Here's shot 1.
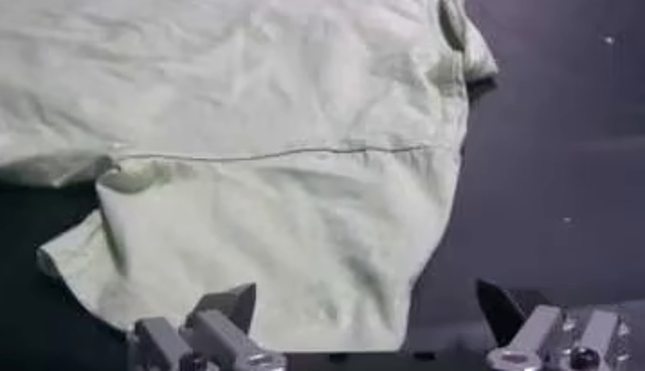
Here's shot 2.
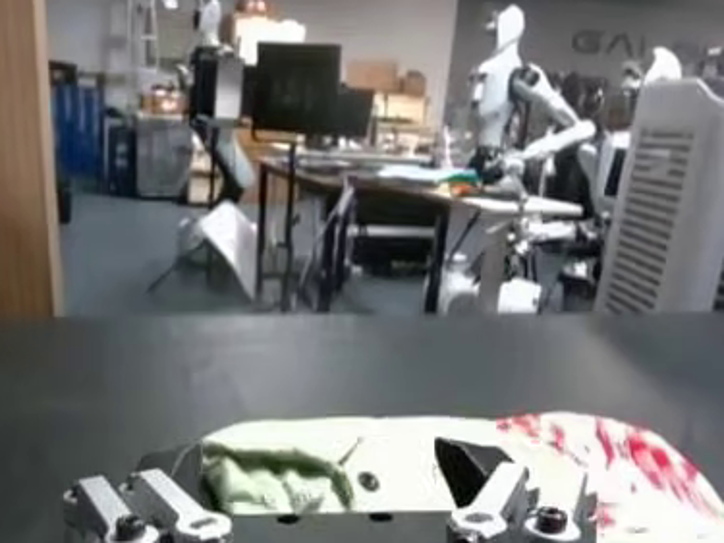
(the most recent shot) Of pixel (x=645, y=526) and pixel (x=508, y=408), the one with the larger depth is pixel (x=508, y=408).
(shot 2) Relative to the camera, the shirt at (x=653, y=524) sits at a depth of 364 mm.
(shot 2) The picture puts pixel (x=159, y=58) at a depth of 7218 mm.
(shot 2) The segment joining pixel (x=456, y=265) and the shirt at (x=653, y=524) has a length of 3083 mm.
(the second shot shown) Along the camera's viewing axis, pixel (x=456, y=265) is 3425 mm out.
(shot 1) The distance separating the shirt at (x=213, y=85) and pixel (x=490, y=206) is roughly 202 mm.
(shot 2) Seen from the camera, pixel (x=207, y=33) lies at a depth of 3701 mm.
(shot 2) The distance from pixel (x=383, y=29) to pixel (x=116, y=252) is 4524 mm.
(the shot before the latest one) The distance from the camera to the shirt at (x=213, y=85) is 401 mm.
